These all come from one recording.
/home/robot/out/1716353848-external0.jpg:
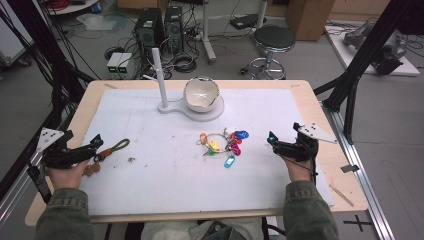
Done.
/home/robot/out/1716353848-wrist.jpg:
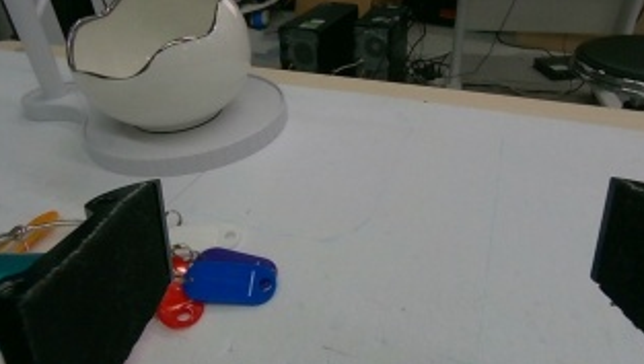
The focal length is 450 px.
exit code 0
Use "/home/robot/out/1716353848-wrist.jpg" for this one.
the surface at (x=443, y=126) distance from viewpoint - 36.4 cm
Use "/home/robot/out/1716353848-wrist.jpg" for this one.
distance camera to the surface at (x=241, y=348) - 20.5 cm
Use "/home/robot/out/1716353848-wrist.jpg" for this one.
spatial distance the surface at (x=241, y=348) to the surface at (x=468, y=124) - 25.4 cm
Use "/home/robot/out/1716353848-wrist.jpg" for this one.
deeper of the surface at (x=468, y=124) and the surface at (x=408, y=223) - the surface at (x=468, y=124)
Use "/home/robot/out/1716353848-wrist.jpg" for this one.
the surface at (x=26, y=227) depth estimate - 26.4 cm
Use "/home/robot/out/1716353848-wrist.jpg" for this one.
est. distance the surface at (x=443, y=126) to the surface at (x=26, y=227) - 29.9 cm
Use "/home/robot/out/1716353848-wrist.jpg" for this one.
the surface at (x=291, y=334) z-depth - 21.1 cm
